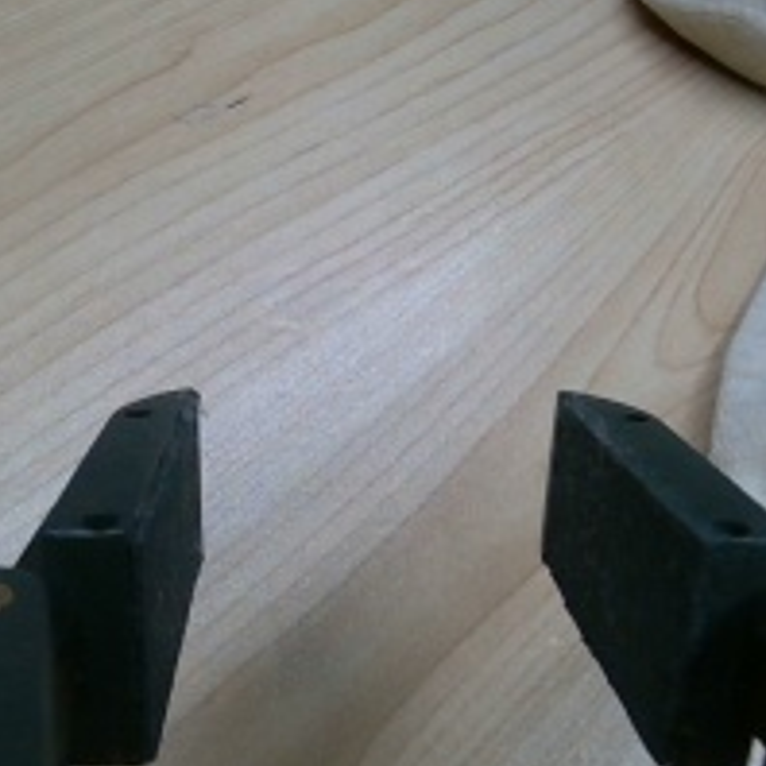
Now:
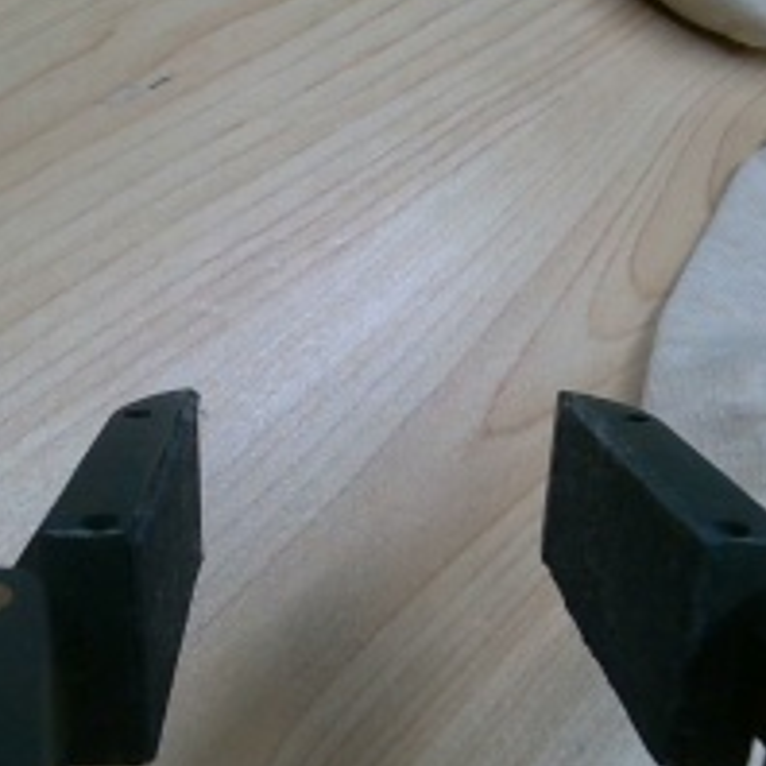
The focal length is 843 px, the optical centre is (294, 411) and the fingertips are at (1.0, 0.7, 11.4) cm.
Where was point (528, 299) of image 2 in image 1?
[597, 328]
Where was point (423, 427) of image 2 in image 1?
[497, 448]
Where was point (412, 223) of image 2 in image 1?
[484, 250]
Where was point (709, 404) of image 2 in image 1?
out of view
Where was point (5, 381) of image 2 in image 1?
[91, 386]
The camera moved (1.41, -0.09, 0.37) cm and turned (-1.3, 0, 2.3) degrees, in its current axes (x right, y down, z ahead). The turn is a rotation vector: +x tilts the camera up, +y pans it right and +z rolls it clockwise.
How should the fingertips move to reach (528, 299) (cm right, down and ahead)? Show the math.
Match in image 1: (597, 328)
Lens distortion: small
Corrected for the turn = (597, 328) rotated by (1.3, 0, -2.3) degrees = (594, 297)
Parallax in x = 594 − 528 = 66 px
Pixels from centre = 594 − 294 = 300 px
Depth = (focal length × move right − pixels from centre × move ahead) / parallax = (843 × 1.41 − 300 × 0.37) / 66 = (1188.63 − 111) / 66 = 1077.63 / 66 = 16.3 cm
Right of the camera = (x − centre x) × depth / focal length = (528 − 294) × 16.3 / 843 = 4.5 cm
Down from the camera = (y − centre y) × depth / focal length = (299 − 411) × 16.3 / 843 = -2.2 cm
Offset = (right, down, depth) − fingertips = (4.5, -2.2, 16.3) − (1.0, 0.7, 11.4) = (3.5, -2.9, 4.9) cm
Between the fingers? no
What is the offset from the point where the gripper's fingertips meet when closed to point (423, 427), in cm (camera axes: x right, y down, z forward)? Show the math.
Match in image 1: (497, 448)
Lens distortion: small
Corrected for the turn = (497, 448) rotated by (1.3, 0, -2.3) degrees = (498, 421)
Parallax in x = 498 − 423 = 75 px
Pixels from centre = 498 − 294 = 204 px
Depth = (focal length × move right − pixels from centre × move ahead) / parallax = (843 × 1.41 − 204 × 0.37) / 75 = (1188.63 − 75.48) / 75 = 1113.15 / 75 = 14.8 cm
Right of the camera = (x − centre x) × depth / focal length = (423 − 294) × 14.8 / 843 = 2.3 cm
Down from the camera = (y − centre y) × depth / focal length = (427 − 411) × 14.8 / 843 = 0.3 cm
Offset = (right, down, depth) − fingertips = (2.3, 0.3, 14.8) − (1.0, 0.7, 11.4) = (1.3, -0.4, 3.4) cm
Between the fingers? no
